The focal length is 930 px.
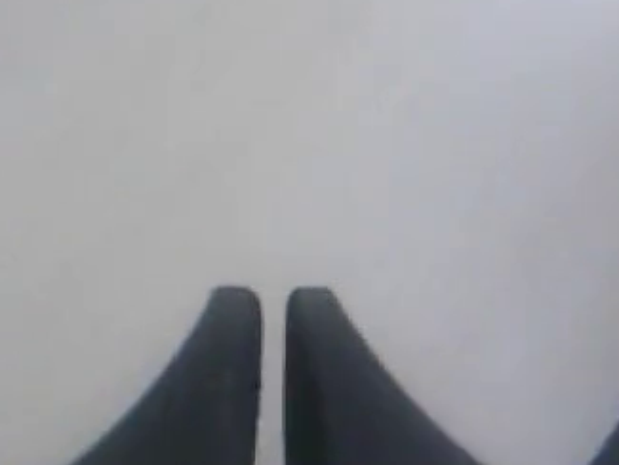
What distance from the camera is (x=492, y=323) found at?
44.4cm

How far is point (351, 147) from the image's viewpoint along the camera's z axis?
0.44 meters

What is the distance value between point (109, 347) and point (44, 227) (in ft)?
0.19

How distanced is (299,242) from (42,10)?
0.514 ft

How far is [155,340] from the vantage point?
0.39 metres

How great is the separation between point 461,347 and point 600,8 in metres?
0.22

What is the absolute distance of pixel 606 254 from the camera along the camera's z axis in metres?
0.48

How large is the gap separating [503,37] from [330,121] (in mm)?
118

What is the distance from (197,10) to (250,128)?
0.07m

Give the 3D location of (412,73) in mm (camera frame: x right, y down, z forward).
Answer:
(52, -80, 468)

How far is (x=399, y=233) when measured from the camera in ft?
1.45

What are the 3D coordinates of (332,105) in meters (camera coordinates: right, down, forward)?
(0.011, -0.061, 0.447)

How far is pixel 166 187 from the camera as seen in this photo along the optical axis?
411 millimetres

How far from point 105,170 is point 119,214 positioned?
0.067 feet

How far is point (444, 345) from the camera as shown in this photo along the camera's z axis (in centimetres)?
43.3

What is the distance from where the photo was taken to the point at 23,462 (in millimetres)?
367

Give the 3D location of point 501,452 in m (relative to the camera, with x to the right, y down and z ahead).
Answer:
(0.085, 0.096, 0.428)

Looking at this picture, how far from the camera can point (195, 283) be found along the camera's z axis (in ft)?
1.32
